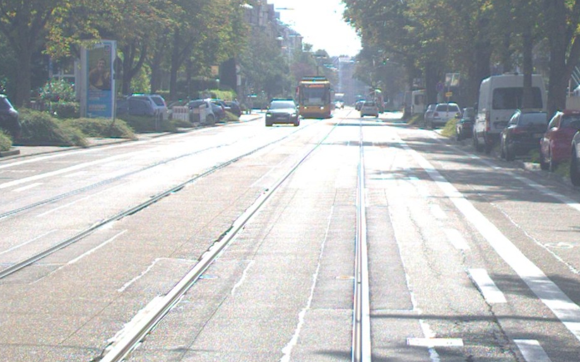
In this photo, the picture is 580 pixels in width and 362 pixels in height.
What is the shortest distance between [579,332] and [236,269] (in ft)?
18.4

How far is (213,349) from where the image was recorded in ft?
44.1

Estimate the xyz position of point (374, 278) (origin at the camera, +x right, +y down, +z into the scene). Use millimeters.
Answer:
(747, 855, 19050)

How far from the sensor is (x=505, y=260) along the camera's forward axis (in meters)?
21.0

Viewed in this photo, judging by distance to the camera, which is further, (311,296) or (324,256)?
(324,256)

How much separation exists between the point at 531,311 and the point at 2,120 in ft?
126

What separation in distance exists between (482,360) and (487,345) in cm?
69

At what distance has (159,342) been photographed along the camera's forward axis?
13.7m

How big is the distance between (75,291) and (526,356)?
16.5 ft

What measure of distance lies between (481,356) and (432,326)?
1.77m

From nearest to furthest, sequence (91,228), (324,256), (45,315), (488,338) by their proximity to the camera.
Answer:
(488,338), (45,315), (324,256), (91,228)

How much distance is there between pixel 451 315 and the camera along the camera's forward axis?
50.8 feet

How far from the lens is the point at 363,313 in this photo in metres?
15.5

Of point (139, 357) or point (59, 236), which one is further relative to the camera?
point (59, 236)

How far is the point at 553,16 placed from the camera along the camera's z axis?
2478 inches

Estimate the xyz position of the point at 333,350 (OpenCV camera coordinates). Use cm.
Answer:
(27, 103, 1328)

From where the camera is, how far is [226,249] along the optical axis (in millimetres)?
22178

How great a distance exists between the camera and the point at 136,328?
1472 cm

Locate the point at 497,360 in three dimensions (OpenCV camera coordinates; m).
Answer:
(1.25, 1.07, 12.99)

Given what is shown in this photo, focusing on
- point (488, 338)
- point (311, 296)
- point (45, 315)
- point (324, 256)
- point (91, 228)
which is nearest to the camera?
point (488, 338)

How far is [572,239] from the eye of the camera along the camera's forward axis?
24817 mm

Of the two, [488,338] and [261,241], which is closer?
[488,338]

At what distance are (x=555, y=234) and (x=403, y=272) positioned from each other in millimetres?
6879
